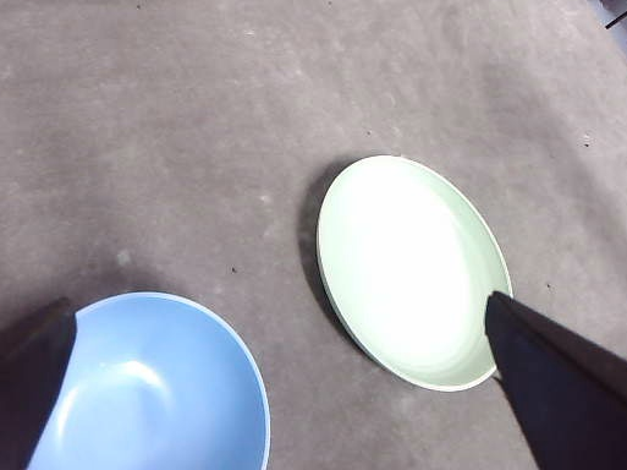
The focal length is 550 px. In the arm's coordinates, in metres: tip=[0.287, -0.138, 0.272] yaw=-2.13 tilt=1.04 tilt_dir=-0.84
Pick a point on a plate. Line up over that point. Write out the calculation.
Plate: pixel (411, 268)
Spot straight below the gripper: (95, 469)
Gap right in the image ≈ 0.237 m
Gap up in the image ≈ 0.167 m
Image right, in the arm's axes = (cos(yaw), sin(yaw)) = (cos(-2.13), sin(-2.13)) = (-0.531, -0.848)
Image up, in the arm's axes = (-sin(yaw), cos(yaw)) = (0.848, -0.531)
Move = gap right × image right + gap up × image up = 0.237 × (-0.531, -0.848) + 0.167 × (0.848, -0.531) = (0.016, -0.290) m
Target = tip + move = (0.287, -0.138) + (0.016, -0.290) = (0.303, -0.428) m
Distance to move = √(0.016² + (-0.290)²) = 0.290 m
Lined up to begin with (within 0.02 m)? 0.290 ≥ 0.02, so no
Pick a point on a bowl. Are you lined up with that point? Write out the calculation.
Bowl: pixel (158, 384)
Spot straight below the gripper: (95, 469)
Gap right in the image ≈ 0.028 m
Gap up in the image ≈ 0.047 m
Image right, in the arm's axes = (cos(yaw), sin(yaw)) = (cos(-2.13), sin(-2.13)) = (-0.531, -0.848)
Image up, in the arm's axes = (-sin(yaw), cos(yaw)) = (0.848, -0.531)
Move = gap right × image right + gap up × image up = 0.028 × (-0.531, -0.848) + 0.047 × (0.848, -0.531) = (0.025, -0.049) m
Target = tip + move = (0.287, -0.138) + (0.025, -0.049) = (0.312, -0.187) m
Distance to move = √(0.025² + (-0.049)²) = 0.055 m
Lined up (within 0.02 m)? 0.055 ≥ 0.02, so no
